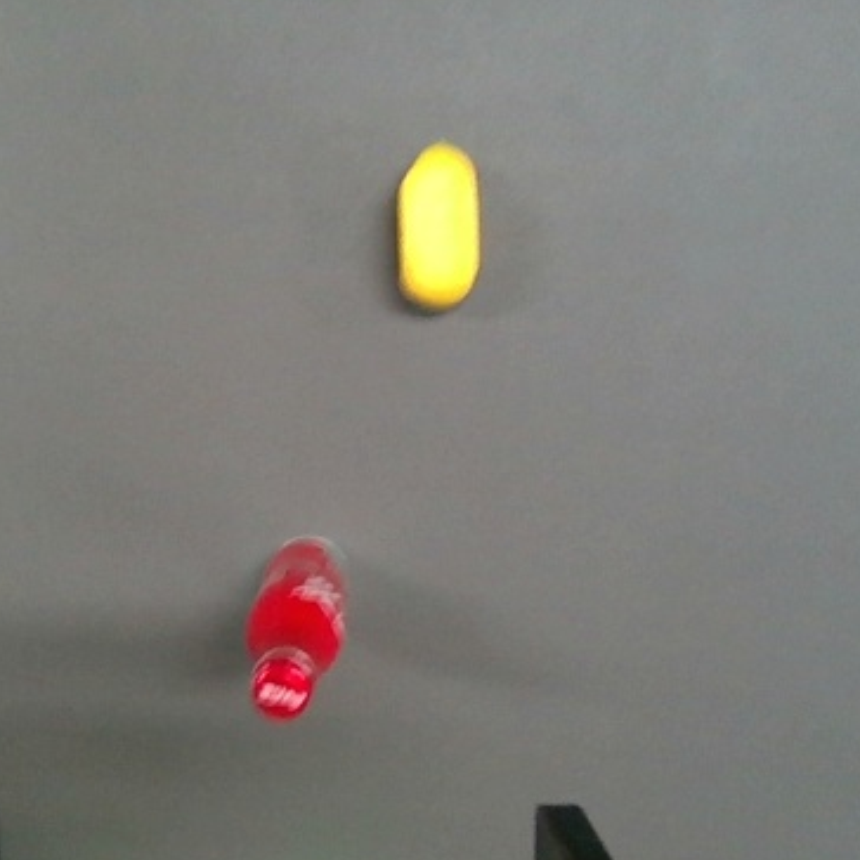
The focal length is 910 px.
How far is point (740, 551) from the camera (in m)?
0.58
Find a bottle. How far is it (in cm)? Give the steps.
Position in the image: (294, 634)
Edge pixels: (249, 628), (343, 628)
Span in the image = 343 - 249 = 94 px
True span ~ 5.0 cm
Distance = focal length * true span / span in the image = 910 * 5.0 / 94 = 48.4 cm
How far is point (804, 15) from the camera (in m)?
0.51
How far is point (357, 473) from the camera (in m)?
0.57
